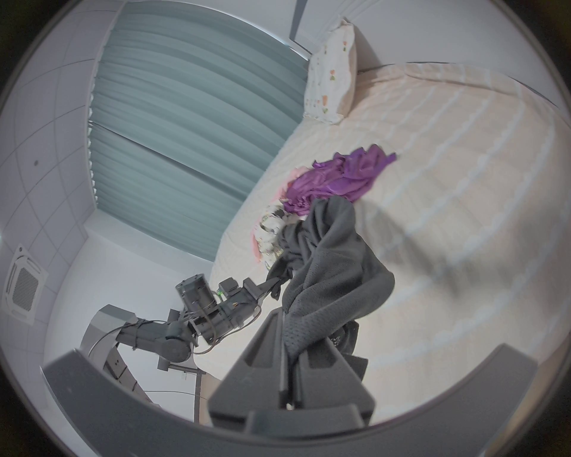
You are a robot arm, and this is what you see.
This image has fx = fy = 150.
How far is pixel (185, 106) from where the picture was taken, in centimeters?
108.1 centimeters, roughly.
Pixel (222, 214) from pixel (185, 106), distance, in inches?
That's roughly 56.0 inches.
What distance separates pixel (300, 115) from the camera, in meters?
1.278 meters from the camera.
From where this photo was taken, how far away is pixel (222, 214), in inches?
Looks like 82.8 inches.
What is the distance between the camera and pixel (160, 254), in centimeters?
I'd estimate 231.7 centimeters.
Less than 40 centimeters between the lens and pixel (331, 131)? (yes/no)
No
